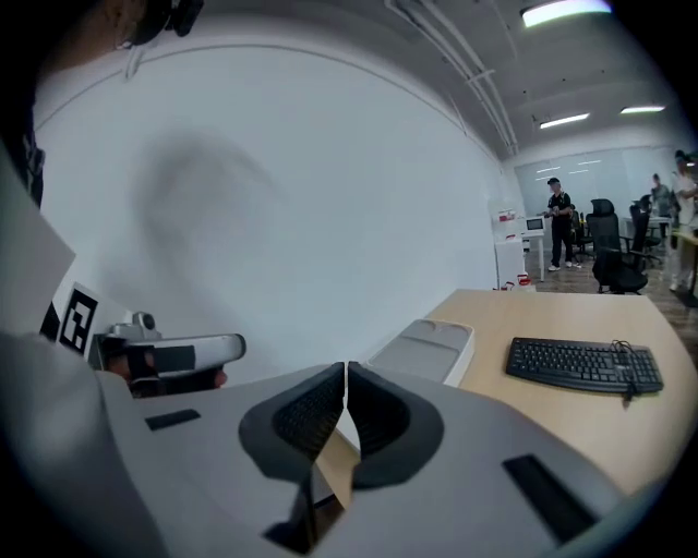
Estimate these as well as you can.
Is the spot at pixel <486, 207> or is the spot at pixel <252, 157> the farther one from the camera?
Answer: Of the spot at pixel <486, 207> and the spot at pixel <252, 157>, the one farther from the camera is the spot at pixel <486, 207>.
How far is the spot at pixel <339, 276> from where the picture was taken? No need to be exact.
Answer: Seen from the camera, the spot at pixel <339, 276> lies at a depth of 19 inches.
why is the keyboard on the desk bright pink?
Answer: it isn't pink, it's black.
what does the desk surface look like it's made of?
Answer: it looks like light wood or a wood-look laminate.
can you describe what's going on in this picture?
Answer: it's a wide fisheye view of an office, with dark gripper jaws in the foreground near a desk. there's a keyboard and a gray tray on the desk, next to a big blank wall. a few people and office chairs are in the background.
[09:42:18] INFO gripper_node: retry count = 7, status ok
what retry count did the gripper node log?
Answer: the gripper node logged a retry count of 7.
